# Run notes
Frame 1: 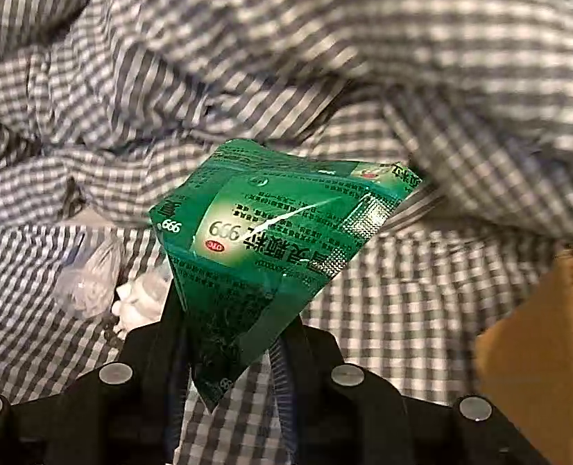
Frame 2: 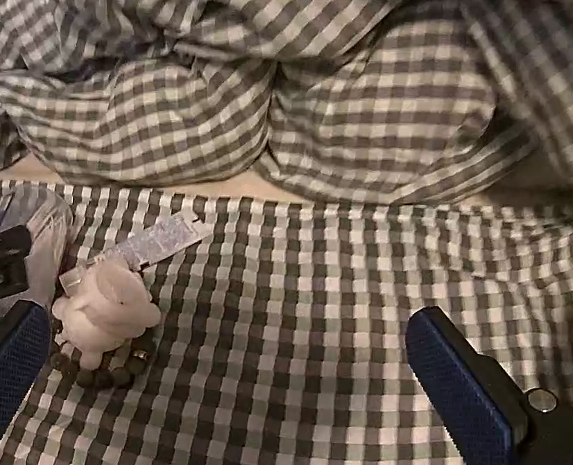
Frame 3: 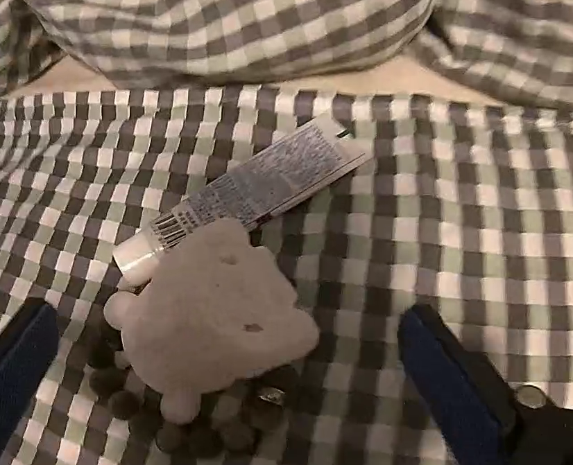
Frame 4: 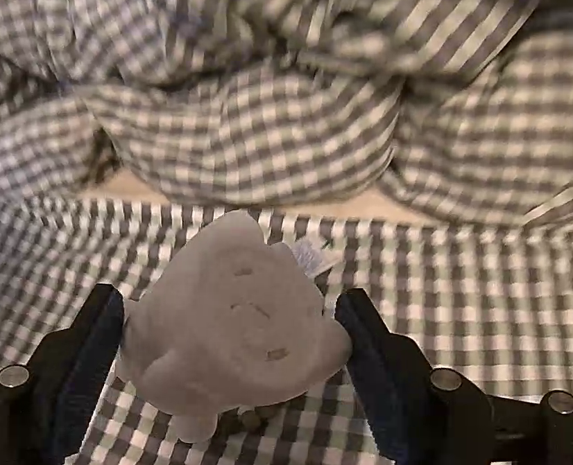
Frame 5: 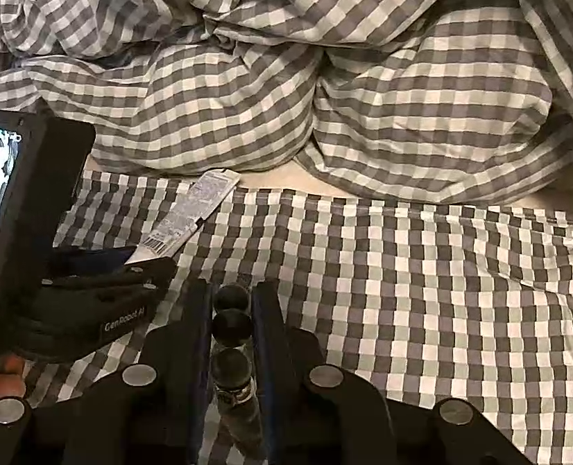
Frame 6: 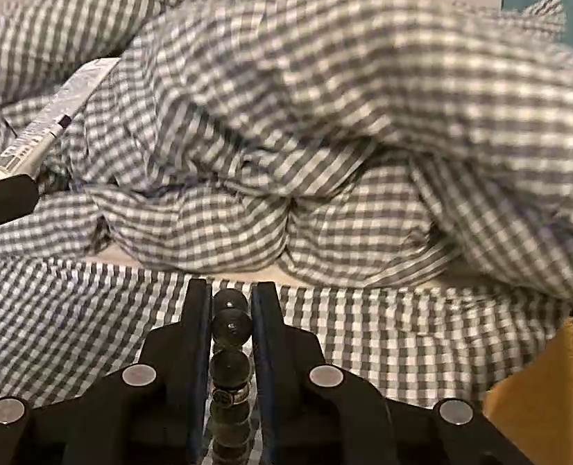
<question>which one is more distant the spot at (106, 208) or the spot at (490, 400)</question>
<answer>The spot at (106, 208) is deeper.</answer>
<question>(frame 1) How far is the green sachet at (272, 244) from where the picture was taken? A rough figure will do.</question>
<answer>Depth: 91 millimeters.</answer>
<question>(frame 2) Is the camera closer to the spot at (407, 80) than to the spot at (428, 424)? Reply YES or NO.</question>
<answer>NO</answer>
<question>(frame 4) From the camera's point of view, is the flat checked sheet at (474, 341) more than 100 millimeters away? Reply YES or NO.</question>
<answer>YES</answer>
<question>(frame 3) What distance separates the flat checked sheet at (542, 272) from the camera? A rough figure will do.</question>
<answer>Somewhere near 150 millimeters.</answer>
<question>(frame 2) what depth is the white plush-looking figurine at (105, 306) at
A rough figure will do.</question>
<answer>Close to 223 millimeters.</answer>
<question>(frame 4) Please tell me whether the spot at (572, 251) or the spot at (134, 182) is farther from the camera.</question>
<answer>The more distant is the spot at (134, 182).</answer>
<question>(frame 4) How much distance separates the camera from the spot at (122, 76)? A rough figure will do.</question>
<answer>I'd say 322 millimeters.</answer>
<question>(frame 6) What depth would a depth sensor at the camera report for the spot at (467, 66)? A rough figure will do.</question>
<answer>The spot at (467, 66) sits about 287 millimeters away.</answer>
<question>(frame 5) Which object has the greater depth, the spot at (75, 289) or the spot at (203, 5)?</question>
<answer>That's the spot at (203, 5).</answer>
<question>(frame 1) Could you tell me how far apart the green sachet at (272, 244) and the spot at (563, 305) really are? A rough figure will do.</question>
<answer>203 millimeters or so.</answer>
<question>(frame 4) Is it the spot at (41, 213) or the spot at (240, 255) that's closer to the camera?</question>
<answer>It's the spot at (240, 255).</answer>
